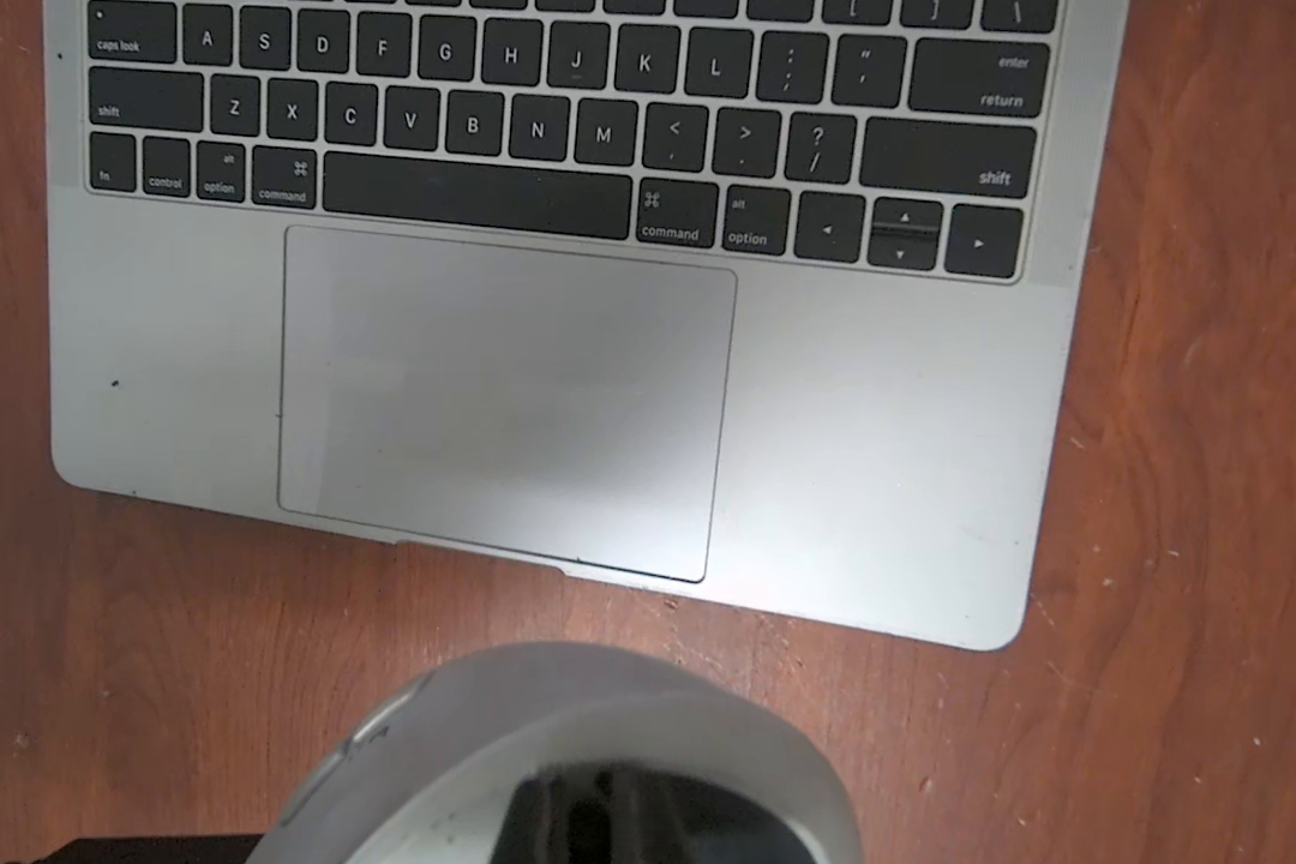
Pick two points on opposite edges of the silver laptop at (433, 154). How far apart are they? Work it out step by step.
Actual size ≈ 30.8 cm
Opposite edges: (47, 154), (1101, 154)
Apparent size = 1101 - 47 = 1054 px
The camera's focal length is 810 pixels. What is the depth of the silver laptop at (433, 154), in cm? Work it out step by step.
Depth = focal length × actual size / apparent size = 810 × 30.8 / 1054 = 23.7 cm
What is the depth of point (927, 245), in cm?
21.4
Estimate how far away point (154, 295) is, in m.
0.26
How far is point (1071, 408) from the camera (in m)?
0.22
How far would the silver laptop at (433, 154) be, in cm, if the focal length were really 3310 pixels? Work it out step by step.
Depth = focal length × actual size / apparent size = 3310 × 30.8 / 1054 = 96.7 cm
